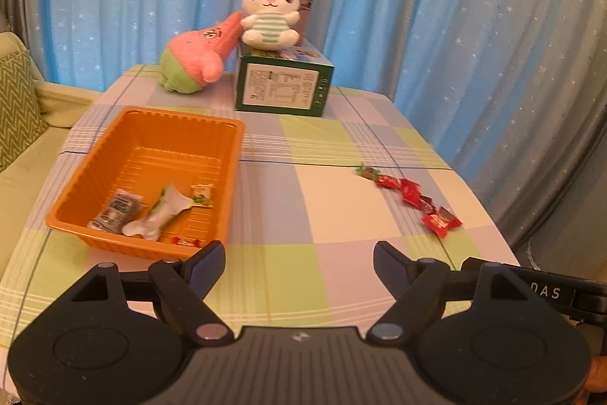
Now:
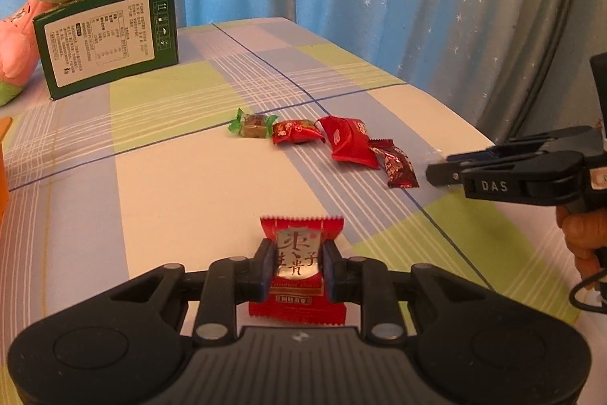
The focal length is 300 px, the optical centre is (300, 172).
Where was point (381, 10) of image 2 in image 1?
[454, 107]
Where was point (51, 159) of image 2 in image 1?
[250, 151]
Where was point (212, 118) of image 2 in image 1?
[346, 161]
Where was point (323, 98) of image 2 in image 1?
[403, 167]
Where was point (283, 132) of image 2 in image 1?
[381, 180]
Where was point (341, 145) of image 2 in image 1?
[407, 194]
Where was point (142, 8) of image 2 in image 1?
[312, 77]
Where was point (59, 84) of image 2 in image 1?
[244, 103]
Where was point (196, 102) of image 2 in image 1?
[336, 149]
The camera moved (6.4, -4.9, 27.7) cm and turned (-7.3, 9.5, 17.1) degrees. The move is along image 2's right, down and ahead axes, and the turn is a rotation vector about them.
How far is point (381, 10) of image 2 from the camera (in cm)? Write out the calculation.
In image 1: (454, 107)
Lens distortion: too large to triangulate
Depth by eye ≈ 70.1 cm
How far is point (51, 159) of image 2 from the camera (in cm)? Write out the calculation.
In image 1: (250, 151)
Lens distortion: too large to triangulate
Depth by eye ≈ 22.9 cm
